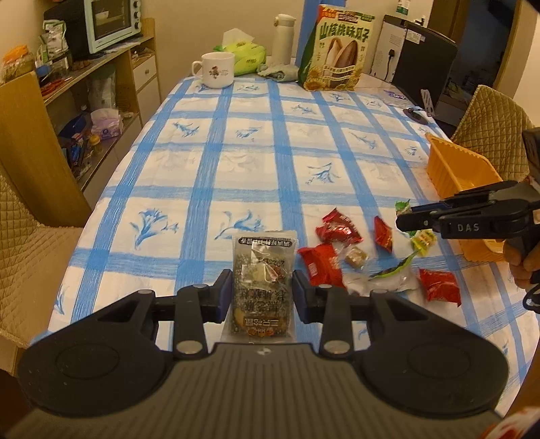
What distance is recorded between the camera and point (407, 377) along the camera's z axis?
4.3 cm

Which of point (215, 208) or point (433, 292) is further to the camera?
point (215, 208)

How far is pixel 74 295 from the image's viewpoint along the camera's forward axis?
21.9cm

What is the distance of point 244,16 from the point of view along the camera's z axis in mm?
998

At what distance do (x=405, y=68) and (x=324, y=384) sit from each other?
124.6cm

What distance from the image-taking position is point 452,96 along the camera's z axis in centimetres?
232.3

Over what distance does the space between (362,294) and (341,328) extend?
19.1cm

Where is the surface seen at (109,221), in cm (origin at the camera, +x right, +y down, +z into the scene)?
(-20.4, 1.0, 29.1)

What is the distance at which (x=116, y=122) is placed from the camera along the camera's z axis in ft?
2.97

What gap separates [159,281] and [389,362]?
0.25 metres

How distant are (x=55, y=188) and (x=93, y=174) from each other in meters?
0.17

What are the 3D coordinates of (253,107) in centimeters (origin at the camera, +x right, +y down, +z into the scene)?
(-2.1, -23.1, 51.3)

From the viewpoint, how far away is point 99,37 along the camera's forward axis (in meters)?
0.70

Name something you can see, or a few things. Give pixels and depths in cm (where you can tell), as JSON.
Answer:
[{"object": "brown sweet", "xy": [354, 258], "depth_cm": 27.2}, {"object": "orange basket", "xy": [452, 168]}, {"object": "green-and-white packet", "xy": [387, 276], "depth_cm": 24.3}, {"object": "blue-checked tablecloth", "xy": [236, 152], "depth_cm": 40.2}, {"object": "dark speckled sesame snack packet", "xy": [263, 270], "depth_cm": 13.8}, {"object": "white flask", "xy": [283, 36], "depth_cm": 67.5}]

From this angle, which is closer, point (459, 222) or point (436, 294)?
point (459, 222)

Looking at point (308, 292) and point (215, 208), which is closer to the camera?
point (308, 292)

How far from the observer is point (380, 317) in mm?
73

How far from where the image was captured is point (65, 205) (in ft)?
2.38
